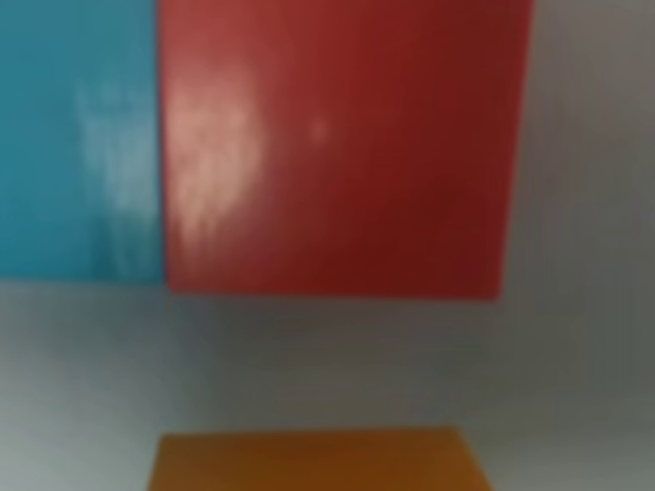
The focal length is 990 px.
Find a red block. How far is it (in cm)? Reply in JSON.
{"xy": [342, 108], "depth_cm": 11.0}
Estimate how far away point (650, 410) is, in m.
0.164
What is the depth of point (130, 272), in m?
0.117
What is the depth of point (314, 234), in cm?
11.4
